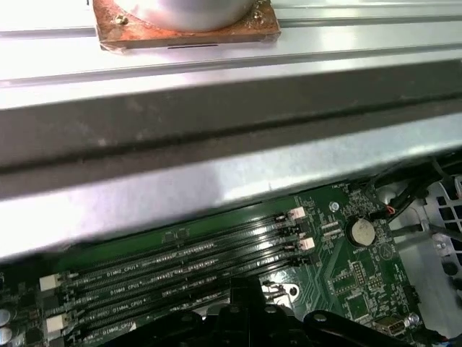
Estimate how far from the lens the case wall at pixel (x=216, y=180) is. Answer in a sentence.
The estimated depth of the case wall at pixel (x=216, y=180) from the camera is 4.2 cm.

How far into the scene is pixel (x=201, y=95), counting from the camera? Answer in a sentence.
As far as I can tell, pixel (x=201, y=95) is 4.3 cm from the camera.

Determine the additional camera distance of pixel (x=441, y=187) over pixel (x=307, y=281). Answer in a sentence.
Seen from the camera, pixel (x=441, y=187) lies further off than pixel (x=307, y=281) by about 4.6 cm.

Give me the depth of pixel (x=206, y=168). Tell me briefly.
Pixel (x=206, y=168) has a depth from the camera of 4.2 cm.

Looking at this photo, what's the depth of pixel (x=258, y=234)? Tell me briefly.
Along the camera's viewing axis, pixel (x=258, y=234) is 19.3 cm out.

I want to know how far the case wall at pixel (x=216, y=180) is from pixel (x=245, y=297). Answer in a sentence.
Going straight from the case wall at pixel (x=216, y=180) to pixel (x=245, y=297) covers 9.9 cm.

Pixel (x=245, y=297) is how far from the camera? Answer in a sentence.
Seen from the camera, pixel (x=245, y=297) lies at a depth of 12.5 cm.

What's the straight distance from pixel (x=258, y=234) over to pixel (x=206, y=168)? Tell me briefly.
As the crow flies, pixel (x=258, y=234) to pixel (x=206, y=168) is 15.9 cm.

